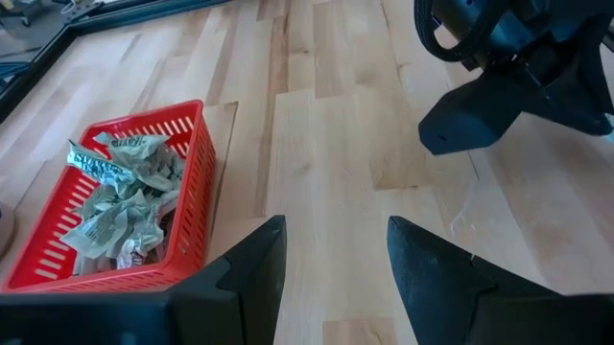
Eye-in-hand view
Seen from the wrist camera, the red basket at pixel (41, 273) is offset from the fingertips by 7.5 inches left.
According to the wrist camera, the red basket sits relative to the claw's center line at 3.0 inches down.
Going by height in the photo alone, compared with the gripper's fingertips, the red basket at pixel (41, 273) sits lower.
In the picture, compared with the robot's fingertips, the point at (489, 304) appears lower.
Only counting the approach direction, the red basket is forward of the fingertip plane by 2.9 inches.
